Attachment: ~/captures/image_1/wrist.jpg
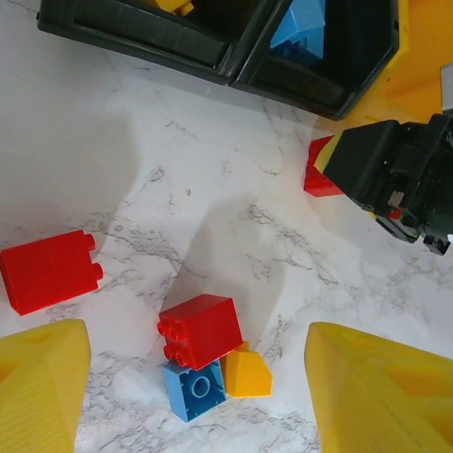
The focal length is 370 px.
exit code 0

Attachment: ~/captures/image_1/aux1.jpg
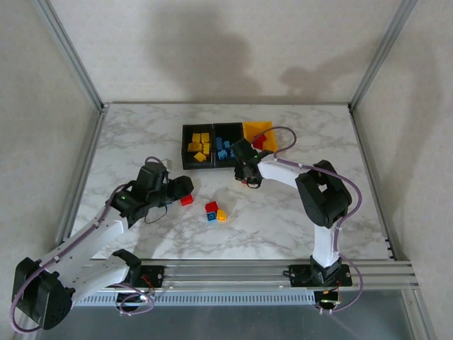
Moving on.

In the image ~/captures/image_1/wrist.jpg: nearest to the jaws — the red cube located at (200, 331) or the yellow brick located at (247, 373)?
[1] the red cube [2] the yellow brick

1

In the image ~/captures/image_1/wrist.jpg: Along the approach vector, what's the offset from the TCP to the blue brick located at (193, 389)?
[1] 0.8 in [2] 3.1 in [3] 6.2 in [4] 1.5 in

2

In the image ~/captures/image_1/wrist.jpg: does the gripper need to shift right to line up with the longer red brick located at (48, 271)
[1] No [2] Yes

1

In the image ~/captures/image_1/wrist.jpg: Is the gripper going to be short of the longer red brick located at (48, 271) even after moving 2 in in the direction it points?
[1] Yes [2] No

1

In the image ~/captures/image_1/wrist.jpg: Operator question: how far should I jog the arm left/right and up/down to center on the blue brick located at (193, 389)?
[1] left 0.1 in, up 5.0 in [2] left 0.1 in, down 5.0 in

2

